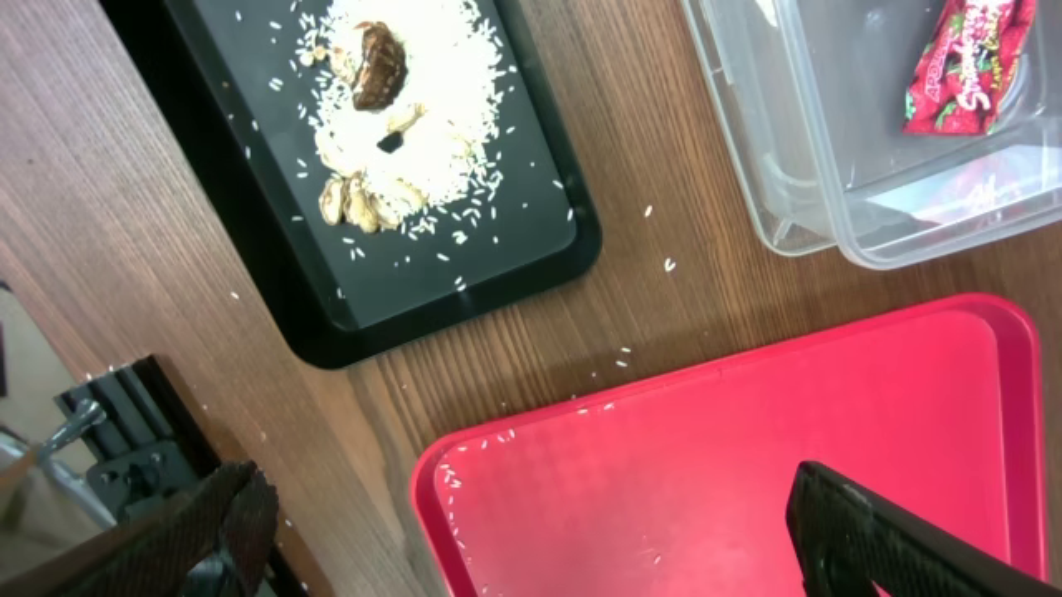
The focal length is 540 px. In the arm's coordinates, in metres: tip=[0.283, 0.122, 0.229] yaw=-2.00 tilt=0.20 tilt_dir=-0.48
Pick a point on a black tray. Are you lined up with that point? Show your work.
Black tray: at (208, 58)
Spot straight below the gripper: (527, 256)
Offset right in the picture ~ -0.180 m
Offset up in the picture ~ 0.111 m
Picture right, in the arm's axes = (cos(yaw), sin(yaw)) = (cos(-2.00), sin(-2.00)) = (-0.416, -0.909)
Picture up, in the arm's axes = (-sin(yaw), cos(yaw)) = (0.909, -0.416)
Move = offset right * picture right + offset up * picture up = -0.180 * (-0.416, -0.909) + 0.111 * (0.909, -0.416) = (0.176, 0.117) m
Goal = tip + move = (0.283, 0.122) + (0.176, 0.117) = (0.459, 0.239) m
Distance to move = sqrt(0.176**2 + 0.117**2) = 0.211 m
Lined up (within 0.02 m)? 0.211 >= 0.02, so no
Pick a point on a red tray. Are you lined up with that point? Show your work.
Red tray: at (609, 495)
Spot straight below the gripper: (527, 256)
Offset right in the picture ~ 0.058 m
Offset up in the picture ~ -0.168 m
Picture right, in the arm's axes = (cos(yaw), sin(yaw)) = (cos(-2.00), sin(-2.00)) = (-0.416, -0.909)
Picture up, in the arm's axes = (-sin(yaw), cos(yaw)) = (0.909, -0.416)
Move = offset right * picture right + offset up * picture up = 0.058 * (-0.416, -0.909) + (-0.168) * (0.909, -0.416) = (-0.177, 0.017) m
Goal = tip + move = (0.283, 0.122) + (-0.177, 0.017) = (0.106, 0.139) m
Distance to move = sqrt((-0.177)**2 + 0.017**2) = 0.178 m
Lined up (within 0.02 m)? 0.178 >= 0.02, so no
